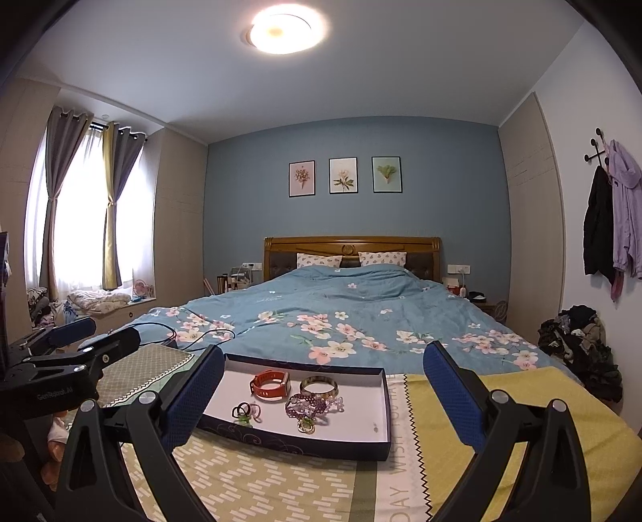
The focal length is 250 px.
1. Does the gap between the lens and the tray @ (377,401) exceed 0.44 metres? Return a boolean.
false
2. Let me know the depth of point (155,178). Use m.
2.03
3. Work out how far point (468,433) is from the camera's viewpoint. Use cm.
6
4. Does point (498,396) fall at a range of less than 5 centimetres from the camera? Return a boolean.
false
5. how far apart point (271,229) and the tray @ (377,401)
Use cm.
252
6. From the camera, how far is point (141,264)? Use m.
2.16
